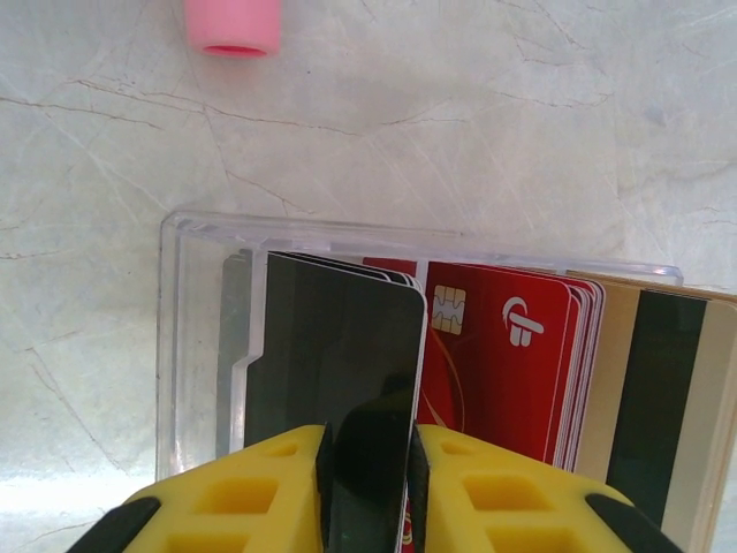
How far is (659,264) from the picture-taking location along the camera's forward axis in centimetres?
20.2

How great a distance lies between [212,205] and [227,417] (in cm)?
6.3

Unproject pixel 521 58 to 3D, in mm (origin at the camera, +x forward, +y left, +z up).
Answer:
(156, -55, 76)

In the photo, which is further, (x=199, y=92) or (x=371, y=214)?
(x=371, y=214)

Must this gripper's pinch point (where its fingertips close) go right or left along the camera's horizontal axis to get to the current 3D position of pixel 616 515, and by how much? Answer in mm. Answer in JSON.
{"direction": "right", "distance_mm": 31}

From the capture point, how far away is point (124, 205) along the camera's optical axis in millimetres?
117

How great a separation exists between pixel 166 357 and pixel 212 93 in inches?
2.90

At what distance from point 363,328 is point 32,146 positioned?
0.303 ft

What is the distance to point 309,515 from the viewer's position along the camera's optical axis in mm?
69

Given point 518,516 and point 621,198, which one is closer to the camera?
point 518,516

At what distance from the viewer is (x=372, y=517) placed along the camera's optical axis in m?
0.085

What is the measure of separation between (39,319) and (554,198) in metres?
0.171

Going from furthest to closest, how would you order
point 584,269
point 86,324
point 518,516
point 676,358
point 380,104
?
point 584,269 > point 380,104 > point 86,324 > point 676,358 > point 518,516

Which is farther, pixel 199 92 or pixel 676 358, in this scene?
pixel 199 92

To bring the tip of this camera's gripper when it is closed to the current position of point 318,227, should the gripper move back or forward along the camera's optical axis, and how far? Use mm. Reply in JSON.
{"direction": "forward", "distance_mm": 45}

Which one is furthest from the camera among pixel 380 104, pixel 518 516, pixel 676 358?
pixel 380 104

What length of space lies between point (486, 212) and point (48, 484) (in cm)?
15.6

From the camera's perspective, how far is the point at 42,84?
0.346 ft

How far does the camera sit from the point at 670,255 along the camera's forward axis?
20.4 centimetres

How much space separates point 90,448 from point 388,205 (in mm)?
111

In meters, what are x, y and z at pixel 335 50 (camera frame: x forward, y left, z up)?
(0.131, 0.008, 0.066)

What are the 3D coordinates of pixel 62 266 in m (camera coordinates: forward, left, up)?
(0.113, 0.076, 0.003)

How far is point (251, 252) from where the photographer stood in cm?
13.1

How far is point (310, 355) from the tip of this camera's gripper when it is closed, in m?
0.023

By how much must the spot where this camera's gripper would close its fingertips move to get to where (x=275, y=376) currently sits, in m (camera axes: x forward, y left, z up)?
(0.012, 0.022, 0.012)

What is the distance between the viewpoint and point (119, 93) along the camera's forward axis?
112mm

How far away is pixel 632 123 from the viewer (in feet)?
0.596
